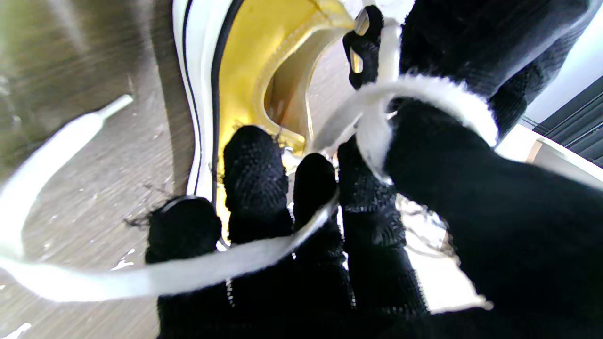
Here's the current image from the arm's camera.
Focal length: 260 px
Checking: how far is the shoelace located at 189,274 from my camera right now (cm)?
8.0 cm
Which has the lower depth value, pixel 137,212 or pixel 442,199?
Pixel 442,199
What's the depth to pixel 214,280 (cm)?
8.2 cm
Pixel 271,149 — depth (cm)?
9.0 cm
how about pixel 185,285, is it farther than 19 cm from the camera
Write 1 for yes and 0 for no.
0
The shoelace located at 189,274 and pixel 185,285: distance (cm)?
0.4 cm
